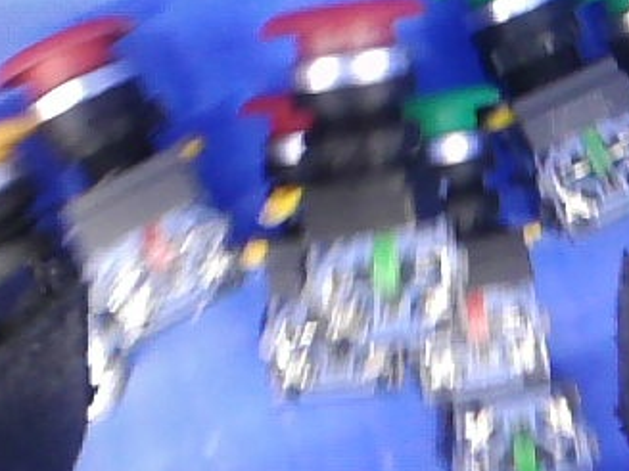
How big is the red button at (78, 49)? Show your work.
Physical size ~ 3.6 cm
Edge pixels: (0, 89), (132, 23)
Apparent size = sqrt((132 - 0)**2 + (89 - 23)**2) = 148 px
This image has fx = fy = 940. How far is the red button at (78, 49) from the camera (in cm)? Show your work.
Distance from the camera = focal length * physical size / apparent size = 940 * 3.6 / 148 = 22.9 cm
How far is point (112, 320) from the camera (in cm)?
23.1
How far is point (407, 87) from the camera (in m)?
0.22
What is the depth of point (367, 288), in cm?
21.1
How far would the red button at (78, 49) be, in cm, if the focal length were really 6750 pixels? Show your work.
Distance from the camera = focal length * physical size / apparent size = 6750 * 3.6 / 148 = 164.2 cm
